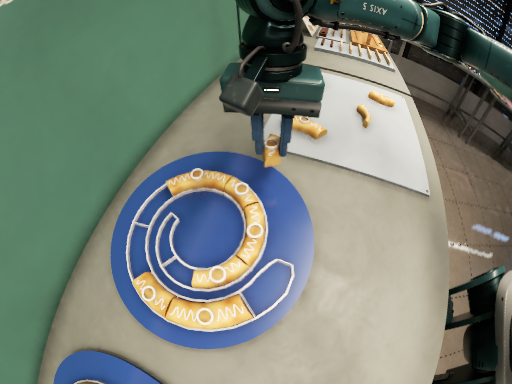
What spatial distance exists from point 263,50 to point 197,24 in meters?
0.42

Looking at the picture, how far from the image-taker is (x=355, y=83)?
55.6 centimetres

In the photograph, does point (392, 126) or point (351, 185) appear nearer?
point (351, 185)

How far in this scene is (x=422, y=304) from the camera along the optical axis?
22.4 centimetres

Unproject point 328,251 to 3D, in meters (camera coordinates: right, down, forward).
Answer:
(0.108, 0.088, 0.290)

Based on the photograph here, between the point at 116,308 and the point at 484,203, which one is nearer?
the point at 116,308

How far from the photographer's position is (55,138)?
0.663ft

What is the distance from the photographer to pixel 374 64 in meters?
0.68

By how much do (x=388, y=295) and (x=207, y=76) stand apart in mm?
674

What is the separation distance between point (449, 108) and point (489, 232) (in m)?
1.90

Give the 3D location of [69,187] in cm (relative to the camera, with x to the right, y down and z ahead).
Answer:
(-30.7, -0.7, 24.9)

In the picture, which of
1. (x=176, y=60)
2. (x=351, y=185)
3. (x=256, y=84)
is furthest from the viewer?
(x=176, y=60)

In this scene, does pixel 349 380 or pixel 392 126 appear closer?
pixel 349 380

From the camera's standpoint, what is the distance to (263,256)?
0.28 m

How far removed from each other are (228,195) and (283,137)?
0.13m

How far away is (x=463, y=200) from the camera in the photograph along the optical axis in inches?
49.20

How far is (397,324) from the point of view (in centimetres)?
21.6

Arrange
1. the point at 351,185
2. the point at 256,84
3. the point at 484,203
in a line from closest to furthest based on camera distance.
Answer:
the point at 256,84 → the point at 351,185 → the point at 484,203

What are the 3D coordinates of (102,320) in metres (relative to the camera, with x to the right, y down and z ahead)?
(-0.247, 0.206, 0.228)

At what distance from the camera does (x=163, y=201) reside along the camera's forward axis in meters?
0.34

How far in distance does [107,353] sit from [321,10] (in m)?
0.51

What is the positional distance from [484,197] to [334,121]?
235.7 cm

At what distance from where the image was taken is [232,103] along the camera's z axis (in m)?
0.14
